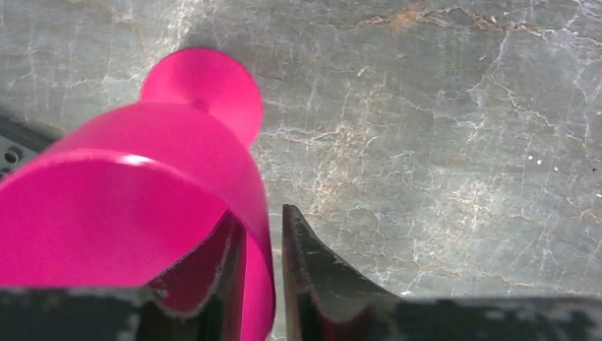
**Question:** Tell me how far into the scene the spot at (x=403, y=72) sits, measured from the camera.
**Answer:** 25.6 cm.

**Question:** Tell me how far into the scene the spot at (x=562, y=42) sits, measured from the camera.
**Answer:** 25.6 cm.

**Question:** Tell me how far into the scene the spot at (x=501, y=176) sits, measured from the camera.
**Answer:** 29.2 cm.

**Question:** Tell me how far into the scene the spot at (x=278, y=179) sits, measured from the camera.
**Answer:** 28.2 cm.

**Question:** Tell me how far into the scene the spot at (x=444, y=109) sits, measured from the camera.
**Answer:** 26.9 cm.

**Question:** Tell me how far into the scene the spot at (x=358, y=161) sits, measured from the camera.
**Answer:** 28.0 cm.

